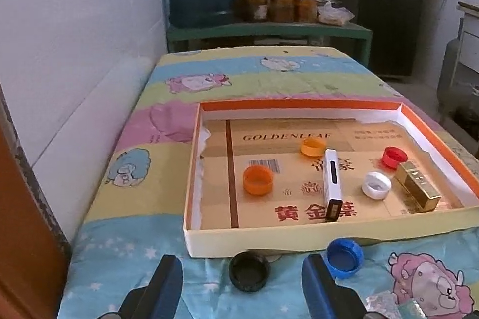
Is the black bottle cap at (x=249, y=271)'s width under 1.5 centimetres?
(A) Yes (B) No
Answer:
(B)
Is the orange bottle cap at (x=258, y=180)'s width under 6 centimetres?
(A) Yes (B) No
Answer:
(A)
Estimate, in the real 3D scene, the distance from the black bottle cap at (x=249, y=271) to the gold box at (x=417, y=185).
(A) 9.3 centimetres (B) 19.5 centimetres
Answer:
(B)
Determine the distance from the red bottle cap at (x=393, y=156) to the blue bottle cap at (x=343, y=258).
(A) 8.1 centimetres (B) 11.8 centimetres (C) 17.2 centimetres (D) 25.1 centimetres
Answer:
(C)
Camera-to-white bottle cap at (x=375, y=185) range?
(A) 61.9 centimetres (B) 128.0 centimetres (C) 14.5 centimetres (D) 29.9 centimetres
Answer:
(D)
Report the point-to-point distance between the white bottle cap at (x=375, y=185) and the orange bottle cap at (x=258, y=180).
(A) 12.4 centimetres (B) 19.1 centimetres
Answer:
(A)
